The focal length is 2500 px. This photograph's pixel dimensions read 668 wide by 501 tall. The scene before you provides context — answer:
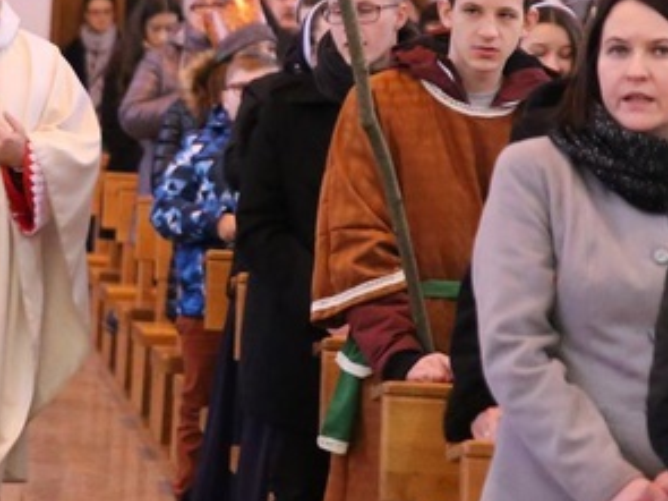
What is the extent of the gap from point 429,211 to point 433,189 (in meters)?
0.04

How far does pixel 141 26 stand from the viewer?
11036 mm

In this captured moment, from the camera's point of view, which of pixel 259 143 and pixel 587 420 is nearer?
pixel 587 420

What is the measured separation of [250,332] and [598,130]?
2.02 metres

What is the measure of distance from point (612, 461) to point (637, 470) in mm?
43

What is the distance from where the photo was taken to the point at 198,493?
6797 millimetres

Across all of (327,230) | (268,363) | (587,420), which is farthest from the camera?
(268,363)

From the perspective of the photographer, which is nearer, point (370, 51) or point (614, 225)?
point (614, 225)

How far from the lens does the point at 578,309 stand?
3.39 metres

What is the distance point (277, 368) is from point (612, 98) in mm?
1909

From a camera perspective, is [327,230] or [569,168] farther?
[327,230]

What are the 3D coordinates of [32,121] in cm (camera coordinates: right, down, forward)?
(-76, -32, 626)

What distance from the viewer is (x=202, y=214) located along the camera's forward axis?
7.40 meters

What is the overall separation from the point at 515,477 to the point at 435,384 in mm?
723

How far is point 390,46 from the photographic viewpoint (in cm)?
512

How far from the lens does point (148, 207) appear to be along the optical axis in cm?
939

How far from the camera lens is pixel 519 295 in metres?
3.38

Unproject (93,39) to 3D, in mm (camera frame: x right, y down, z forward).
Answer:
(-1308, -1148, 13585)

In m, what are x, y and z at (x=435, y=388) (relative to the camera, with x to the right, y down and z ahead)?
(0.17, 0.23, 4.10)

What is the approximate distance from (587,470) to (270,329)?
2.01 m

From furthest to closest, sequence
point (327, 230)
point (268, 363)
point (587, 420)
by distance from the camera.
point (268, 363) > point (327, 230) > point (587, 420)

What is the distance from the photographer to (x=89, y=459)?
8.49 metres

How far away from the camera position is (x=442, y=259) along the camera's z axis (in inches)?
172
